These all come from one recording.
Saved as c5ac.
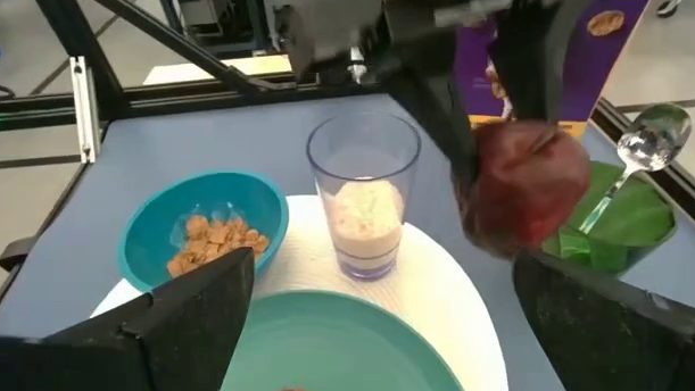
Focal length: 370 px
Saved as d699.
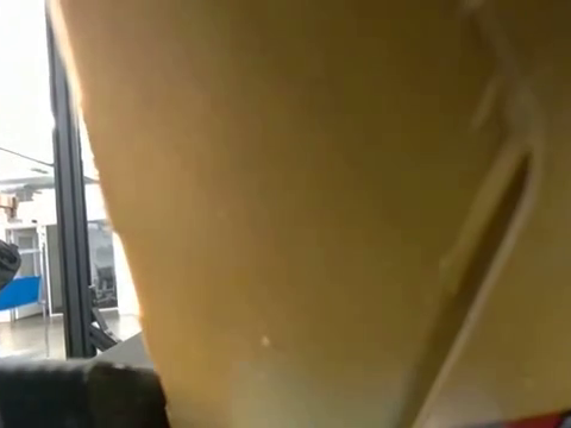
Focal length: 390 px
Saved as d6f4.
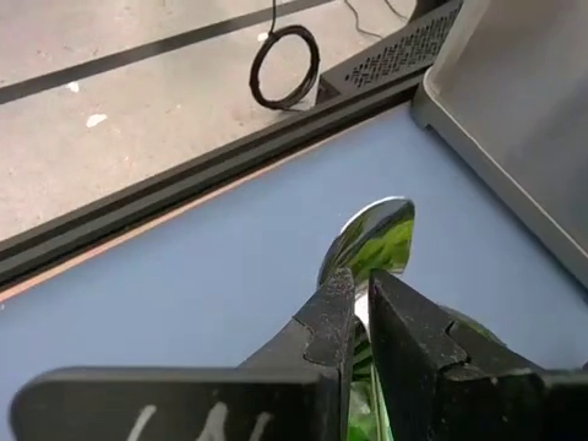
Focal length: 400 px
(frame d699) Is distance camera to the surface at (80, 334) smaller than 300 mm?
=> no
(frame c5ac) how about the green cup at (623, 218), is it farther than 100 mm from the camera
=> yes
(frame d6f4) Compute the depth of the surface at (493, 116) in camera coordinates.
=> around 276 mm
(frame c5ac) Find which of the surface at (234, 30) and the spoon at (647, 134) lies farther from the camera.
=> the surface at (234, 30)
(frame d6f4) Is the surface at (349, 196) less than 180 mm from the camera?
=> no
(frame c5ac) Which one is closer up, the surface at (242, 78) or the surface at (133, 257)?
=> the surface at (133, 257)
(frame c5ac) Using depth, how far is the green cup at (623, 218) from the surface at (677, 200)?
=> around 185 mm
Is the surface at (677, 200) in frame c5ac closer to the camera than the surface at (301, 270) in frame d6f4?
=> no
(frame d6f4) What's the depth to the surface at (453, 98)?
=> around 300 mm
